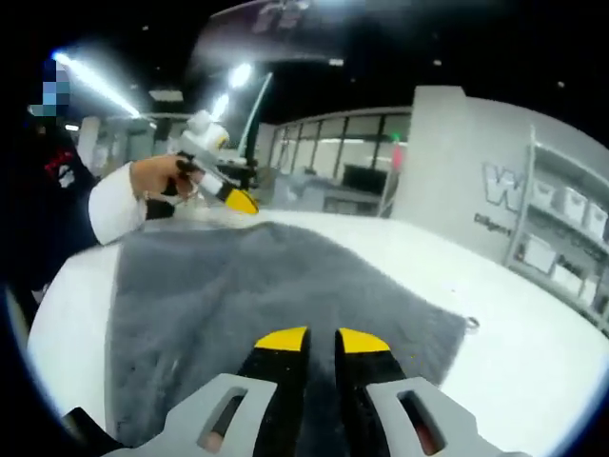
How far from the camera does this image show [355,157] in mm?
3906

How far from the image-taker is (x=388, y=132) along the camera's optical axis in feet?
10.581

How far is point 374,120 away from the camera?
11.232ft

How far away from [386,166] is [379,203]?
117.0cm

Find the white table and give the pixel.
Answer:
(514, 332)

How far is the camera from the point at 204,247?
0.238 meters

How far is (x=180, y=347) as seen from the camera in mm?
104

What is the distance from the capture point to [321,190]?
2.073 metres

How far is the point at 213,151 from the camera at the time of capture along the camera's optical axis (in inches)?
11.22

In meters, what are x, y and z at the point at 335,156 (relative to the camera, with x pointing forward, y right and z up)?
(4.325, 0.408, 1.827)

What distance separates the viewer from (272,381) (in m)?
0.064

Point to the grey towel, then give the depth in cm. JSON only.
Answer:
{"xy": [277, 286], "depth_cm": 21.4}

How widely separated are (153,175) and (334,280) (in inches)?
12.46

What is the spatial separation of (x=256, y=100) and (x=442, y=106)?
2723mm

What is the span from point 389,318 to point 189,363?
190mm

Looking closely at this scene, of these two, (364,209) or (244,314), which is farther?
(364,209)

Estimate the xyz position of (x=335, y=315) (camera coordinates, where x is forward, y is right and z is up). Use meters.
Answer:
(0.187, 0.018, -0.077)

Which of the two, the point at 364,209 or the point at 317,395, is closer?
the point at 317,395
